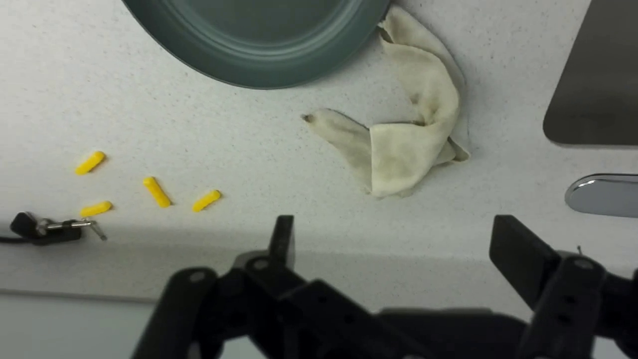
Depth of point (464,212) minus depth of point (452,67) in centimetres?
Relative to the camera, point (464,212) is deeper than point (452,67) by 14.3 cm.
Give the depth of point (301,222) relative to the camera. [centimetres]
The scene depth at point (301,222) is 54.8 cm.
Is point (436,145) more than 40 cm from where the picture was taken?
no
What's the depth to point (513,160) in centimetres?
Along the camera's viewing axis, point (513,160) is 44.1 cm out.
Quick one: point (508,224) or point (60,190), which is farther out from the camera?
Given point (60,190) and point (508,224), the farther one from the lens is point (60,190).
